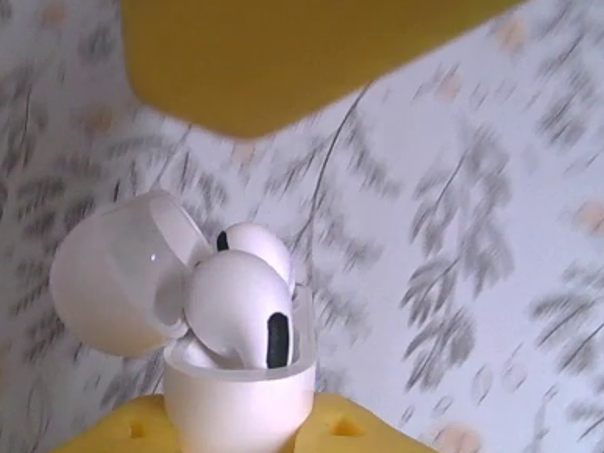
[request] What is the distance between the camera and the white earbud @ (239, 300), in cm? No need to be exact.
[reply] 8 cm.
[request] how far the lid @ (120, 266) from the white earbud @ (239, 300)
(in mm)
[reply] 16 mm.
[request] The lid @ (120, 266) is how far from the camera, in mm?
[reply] 78 mm.
